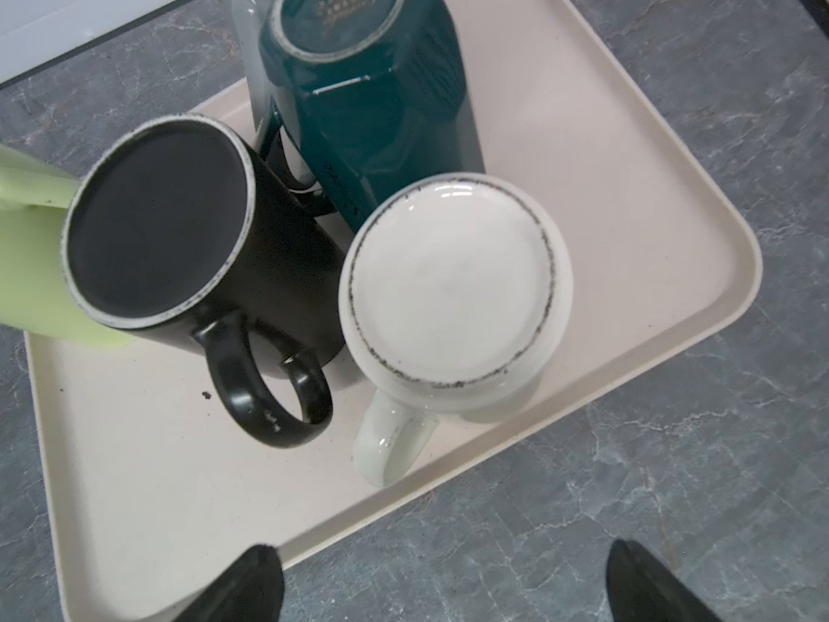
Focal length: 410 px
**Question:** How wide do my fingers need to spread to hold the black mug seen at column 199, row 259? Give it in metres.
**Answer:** roughly 0.069 metres

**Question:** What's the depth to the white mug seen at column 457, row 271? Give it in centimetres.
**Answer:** roughly 13.6 centimetres

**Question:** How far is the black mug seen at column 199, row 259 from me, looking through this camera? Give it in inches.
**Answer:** roughly 5.5 inches

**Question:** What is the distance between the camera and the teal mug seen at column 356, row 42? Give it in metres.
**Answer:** roughly 0.126 metres

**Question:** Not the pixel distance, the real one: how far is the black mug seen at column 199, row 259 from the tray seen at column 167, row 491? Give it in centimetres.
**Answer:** roughly 15.1 centimetres

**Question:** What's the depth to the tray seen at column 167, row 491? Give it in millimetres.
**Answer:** roughly 223 millimetres

